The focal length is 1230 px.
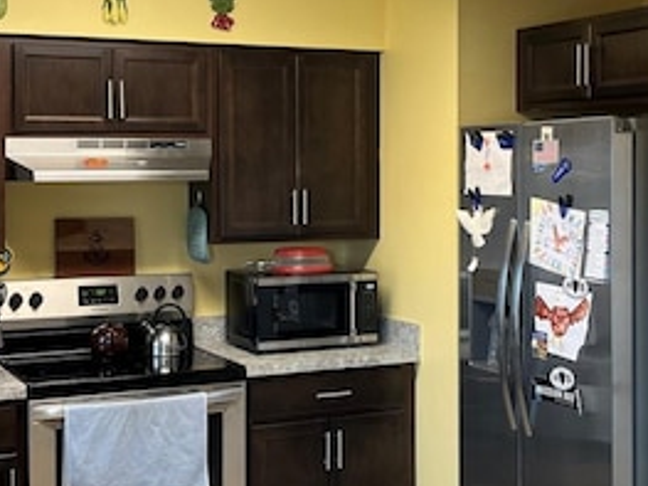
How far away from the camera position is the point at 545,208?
391 cm

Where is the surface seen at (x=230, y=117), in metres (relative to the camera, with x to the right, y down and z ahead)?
(-0.35, -0.47, 4.60)

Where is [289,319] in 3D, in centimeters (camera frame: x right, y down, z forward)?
(-13, 29, 463)

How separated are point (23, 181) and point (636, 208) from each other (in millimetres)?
2116

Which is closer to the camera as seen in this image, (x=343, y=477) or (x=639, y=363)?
(x=639, y=363)

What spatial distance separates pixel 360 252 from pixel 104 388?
1382mm

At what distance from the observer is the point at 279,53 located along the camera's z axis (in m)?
4.68

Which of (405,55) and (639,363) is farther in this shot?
(405,55)

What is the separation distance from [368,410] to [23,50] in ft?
5.94

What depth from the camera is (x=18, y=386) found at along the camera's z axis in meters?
4.04

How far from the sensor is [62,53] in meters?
4.32

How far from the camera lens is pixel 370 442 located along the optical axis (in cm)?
465

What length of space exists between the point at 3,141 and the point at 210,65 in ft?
2.65

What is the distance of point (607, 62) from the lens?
13.2 ft

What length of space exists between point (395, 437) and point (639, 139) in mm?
1649

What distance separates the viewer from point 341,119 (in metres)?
4.81

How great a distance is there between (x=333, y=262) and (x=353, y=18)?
102 cm

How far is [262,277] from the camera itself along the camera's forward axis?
4599 mm

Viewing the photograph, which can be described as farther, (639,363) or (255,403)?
(255,403)

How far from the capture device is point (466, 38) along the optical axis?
173 inches

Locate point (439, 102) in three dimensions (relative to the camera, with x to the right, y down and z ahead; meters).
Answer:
(0.43, -0.52, 4.51)
